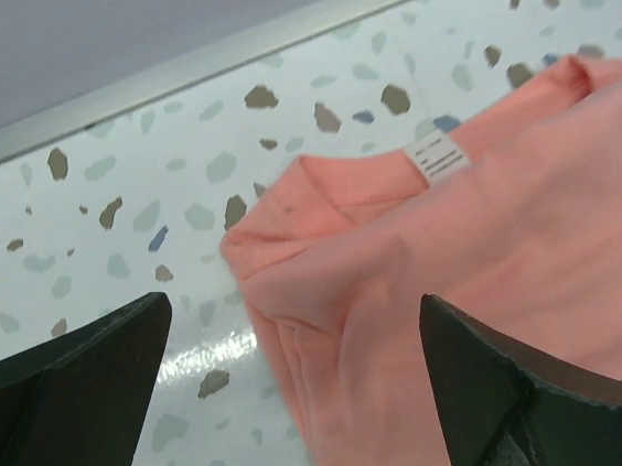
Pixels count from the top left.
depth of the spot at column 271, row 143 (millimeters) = 246
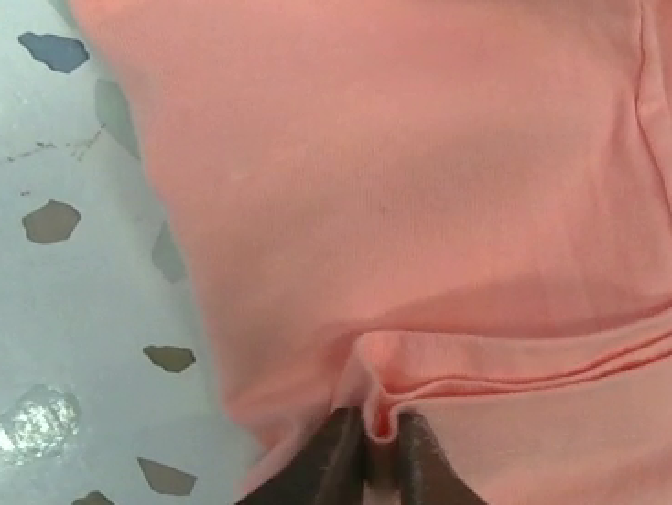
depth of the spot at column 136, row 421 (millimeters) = 156
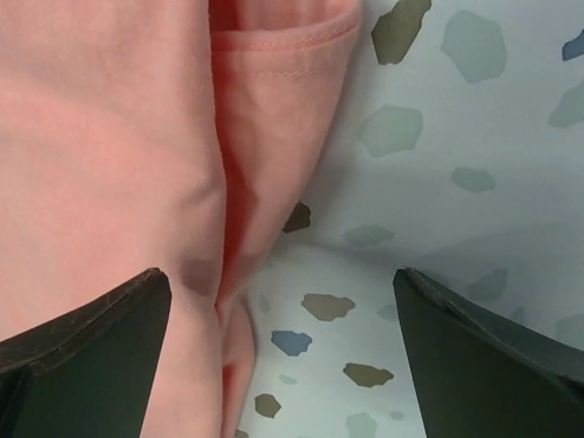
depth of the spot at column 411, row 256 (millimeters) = 148
